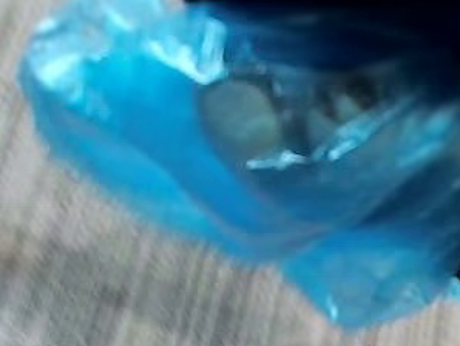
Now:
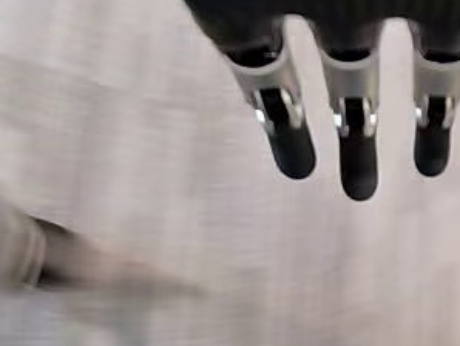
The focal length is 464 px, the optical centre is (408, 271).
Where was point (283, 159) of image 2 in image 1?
moved
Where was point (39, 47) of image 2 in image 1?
out of view
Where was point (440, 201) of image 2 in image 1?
hidden
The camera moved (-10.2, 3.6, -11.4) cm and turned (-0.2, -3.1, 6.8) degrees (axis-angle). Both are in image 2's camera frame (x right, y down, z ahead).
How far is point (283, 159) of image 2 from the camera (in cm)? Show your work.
Match in image 1: it moved, so can't triangulate
Depth by eye: about 17.2 cm
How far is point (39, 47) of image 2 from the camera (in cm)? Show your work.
Match in image 1: out of view, so can't triangulate
Depth by eye: about 50.0 cm
